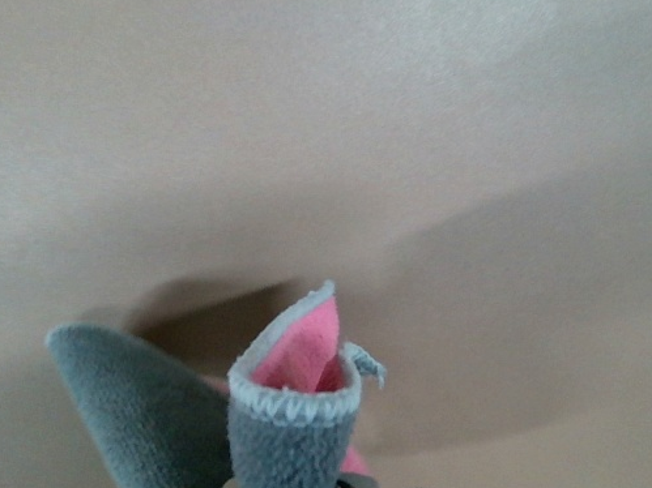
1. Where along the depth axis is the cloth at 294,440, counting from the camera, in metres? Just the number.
0.085
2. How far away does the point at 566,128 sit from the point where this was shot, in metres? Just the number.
0.250
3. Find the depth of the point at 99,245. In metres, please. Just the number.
0.257
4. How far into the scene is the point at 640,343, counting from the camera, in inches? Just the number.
10.9
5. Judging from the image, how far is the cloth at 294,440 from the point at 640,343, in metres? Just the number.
0.267
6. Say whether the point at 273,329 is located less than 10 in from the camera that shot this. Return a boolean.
True
